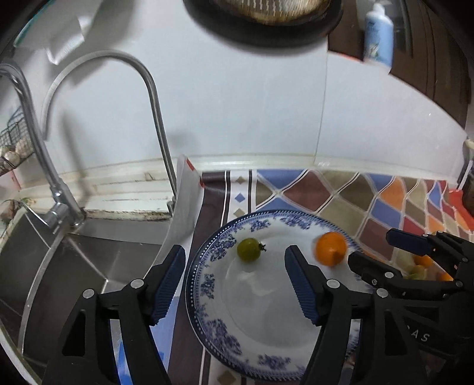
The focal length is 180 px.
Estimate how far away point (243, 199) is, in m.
0.302
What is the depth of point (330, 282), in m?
0.075
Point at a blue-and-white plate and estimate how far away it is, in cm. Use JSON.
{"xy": [216, 246], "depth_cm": 21.8}
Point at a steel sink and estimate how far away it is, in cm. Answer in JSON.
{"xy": [89, 261], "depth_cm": 22.8}
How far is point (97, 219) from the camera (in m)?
0.297
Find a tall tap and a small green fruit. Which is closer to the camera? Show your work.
Tall tap: at (154, 98), depth ≈ 15.3 cm
Small green fruit: at (249, 249), depth ≈ 20.2 cm
Depths: 15.3 < 20.2
Closer: tall tap
